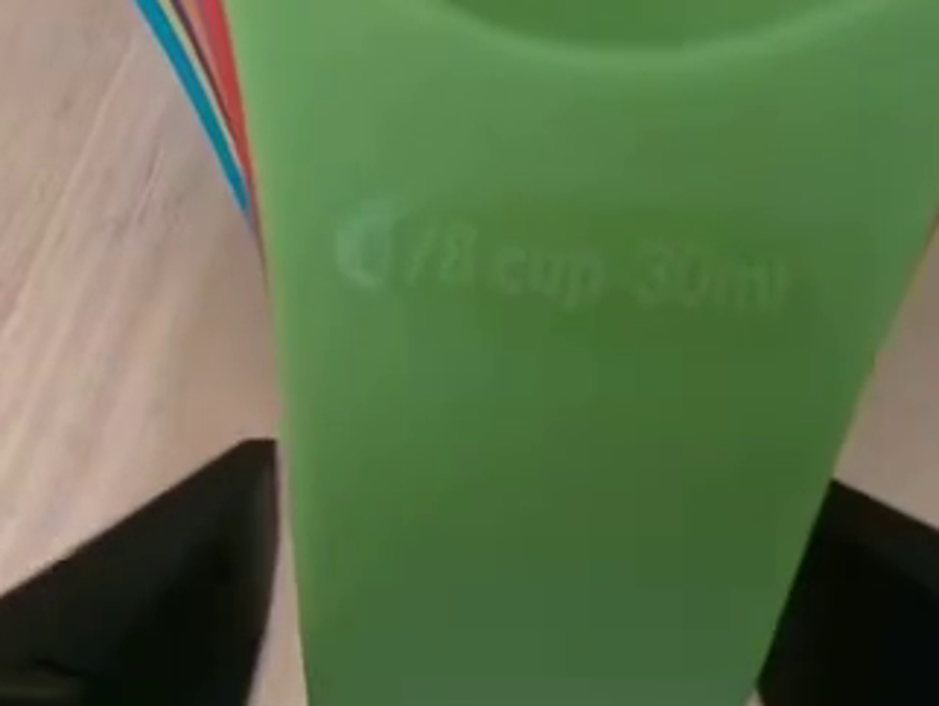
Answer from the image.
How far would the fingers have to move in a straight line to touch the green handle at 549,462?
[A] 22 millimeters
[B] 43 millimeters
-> [B]
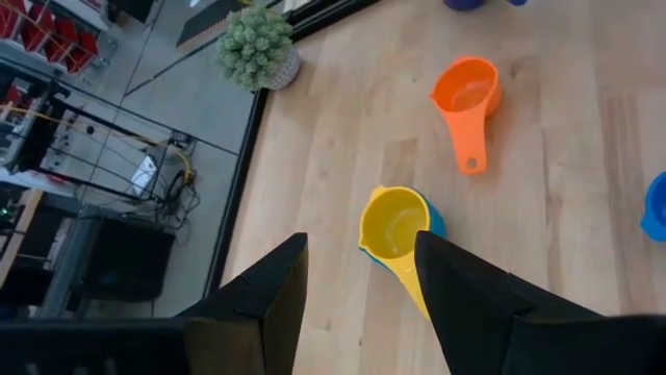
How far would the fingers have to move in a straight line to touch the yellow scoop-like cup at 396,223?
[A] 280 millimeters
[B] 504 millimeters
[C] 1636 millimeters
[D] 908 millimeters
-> [A]
